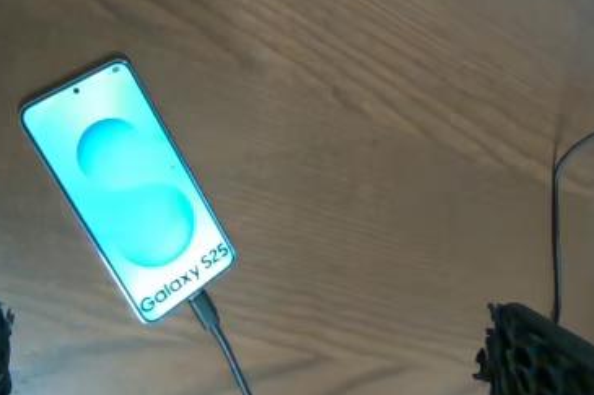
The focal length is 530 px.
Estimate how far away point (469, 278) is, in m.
0.452
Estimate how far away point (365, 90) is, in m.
0.406
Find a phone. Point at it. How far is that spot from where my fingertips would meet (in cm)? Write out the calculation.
Where the fingertips would meet: pixel (241, 334), depth ≈ 9.5 cm
Phone: pixel (91, 124), depth ≈ 29.8 cm
Forward = object depth - fingertip depth = 29.8 - 9.5 = 20.3 cm
Right of the fingertips ≈ -8.6 cm
Down from the fingertips ≈ -4.7 cm
Total distance = sqrt(forward^2 + right^2 + down^2) = sqrt(20.3^2 + (-8.6)^2 + (-4.7)^2) = 22.5 cm
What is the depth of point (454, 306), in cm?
44.2
